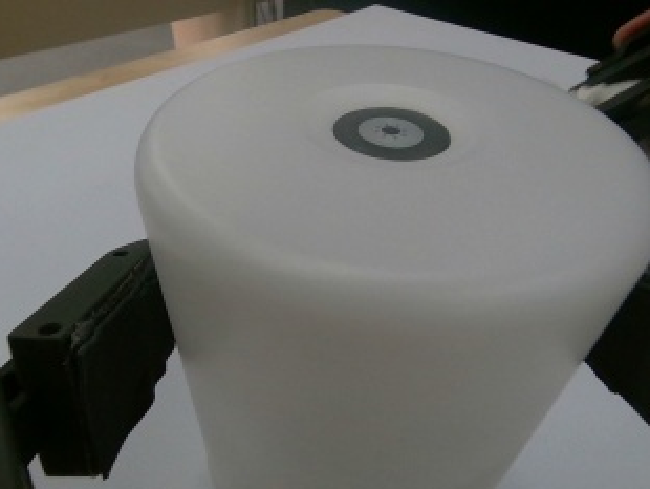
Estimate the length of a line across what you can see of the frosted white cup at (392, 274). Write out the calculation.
Physical size ≈ 6.1 cm
Edges: (160, 274), (638, 274)
Size in pixels = 638 - 160 = 478 px
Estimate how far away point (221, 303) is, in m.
0.055
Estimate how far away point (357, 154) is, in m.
0.064
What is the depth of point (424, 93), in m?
0.078
